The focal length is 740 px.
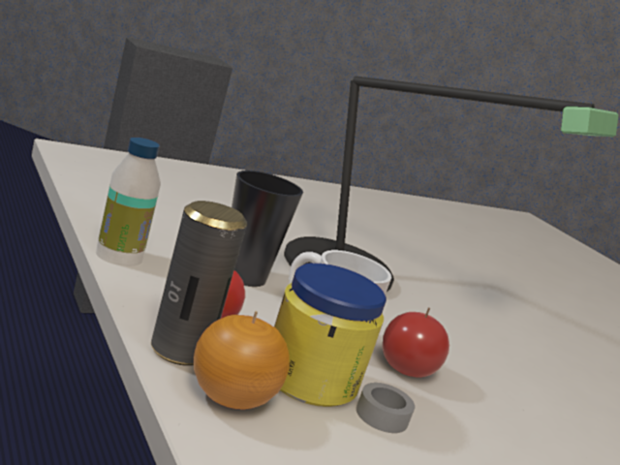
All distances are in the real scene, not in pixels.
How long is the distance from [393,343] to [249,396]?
0.637ft

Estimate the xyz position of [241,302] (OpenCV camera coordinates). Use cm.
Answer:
(-6.4, 6.6, 69.5)

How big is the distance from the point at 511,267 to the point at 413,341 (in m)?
0.54

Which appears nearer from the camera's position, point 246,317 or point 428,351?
point 246,317

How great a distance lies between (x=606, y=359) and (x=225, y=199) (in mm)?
564

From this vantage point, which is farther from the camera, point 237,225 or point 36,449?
point 36,449

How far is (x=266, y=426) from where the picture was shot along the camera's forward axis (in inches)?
22.84

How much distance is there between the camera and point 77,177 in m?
0.99

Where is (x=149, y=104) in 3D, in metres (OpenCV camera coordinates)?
(-0.515, -0.412, 2.377)

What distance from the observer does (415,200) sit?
143.1 centimetres

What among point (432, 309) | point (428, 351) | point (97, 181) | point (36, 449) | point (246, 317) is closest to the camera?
point (246, 317)

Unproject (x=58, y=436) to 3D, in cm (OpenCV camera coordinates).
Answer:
(-66.2, 53.7, 194.8)

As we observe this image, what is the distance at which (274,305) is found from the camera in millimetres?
794

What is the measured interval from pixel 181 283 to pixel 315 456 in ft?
0.57

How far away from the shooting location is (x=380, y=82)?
879mm

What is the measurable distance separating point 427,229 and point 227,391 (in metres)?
0.76

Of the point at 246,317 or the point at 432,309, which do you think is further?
the point at 432,309

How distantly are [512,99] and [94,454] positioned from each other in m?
1.55

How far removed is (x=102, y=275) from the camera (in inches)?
29.24

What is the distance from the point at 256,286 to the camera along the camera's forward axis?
0.82 m

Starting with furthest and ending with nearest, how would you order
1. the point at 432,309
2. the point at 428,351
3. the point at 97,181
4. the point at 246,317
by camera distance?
1. the point at 97,181
2. the point at 432,309
3. the point at 428,351
4. the point at 246,317

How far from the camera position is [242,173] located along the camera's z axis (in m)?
0.82

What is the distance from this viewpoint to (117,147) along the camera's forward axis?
2390mm
